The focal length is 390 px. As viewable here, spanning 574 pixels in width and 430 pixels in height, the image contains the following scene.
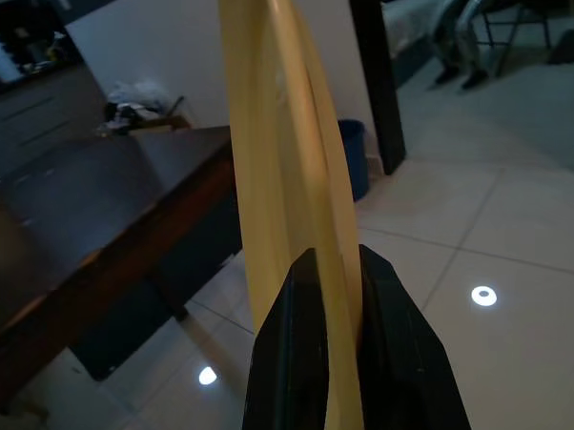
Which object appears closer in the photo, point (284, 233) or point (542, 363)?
point (284, 233)

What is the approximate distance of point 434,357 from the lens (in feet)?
0.223

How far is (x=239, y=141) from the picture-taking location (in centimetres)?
21.1

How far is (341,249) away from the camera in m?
0.077

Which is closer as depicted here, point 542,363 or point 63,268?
point 63,268

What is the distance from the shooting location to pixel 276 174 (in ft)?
0.614

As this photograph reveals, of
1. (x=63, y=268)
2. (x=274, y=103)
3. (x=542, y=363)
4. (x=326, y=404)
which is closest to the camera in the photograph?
(x=326, y=404)

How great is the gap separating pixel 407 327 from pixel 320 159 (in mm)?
35

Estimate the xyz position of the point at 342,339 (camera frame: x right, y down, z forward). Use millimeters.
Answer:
(10, 23, 73)

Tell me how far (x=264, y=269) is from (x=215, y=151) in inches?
15.44

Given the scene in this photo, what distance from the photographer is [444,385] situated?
0.064m

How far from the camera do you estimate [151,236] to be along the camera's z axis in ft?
1.650

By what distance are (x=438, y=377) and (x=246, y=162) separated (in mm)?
163

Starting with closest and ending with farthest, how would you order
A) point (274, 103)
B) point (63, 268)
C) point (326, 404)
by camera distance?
point (326, 404) < point (274, 103) < point (63, 268)

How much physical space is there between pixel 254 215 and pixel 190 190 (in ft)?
1.131

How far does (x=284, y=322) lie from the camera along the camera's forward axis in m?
0.072

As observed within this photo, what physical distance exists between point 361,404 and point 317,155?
4.6cm

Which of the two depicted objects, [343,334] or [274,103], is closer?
[343,334]

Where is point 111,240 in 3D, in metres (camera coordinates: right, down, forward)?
(-0.212, 0.031, 0.466)

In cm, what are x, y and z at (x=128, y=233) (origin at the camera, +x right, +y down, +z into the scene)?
(-19.6, 2.2, 47.8)

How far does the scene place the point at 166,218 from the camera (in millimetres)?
516

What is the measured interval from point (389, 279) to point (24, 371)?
467 mm

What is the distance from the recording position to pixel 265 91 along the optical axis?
6.86 inches
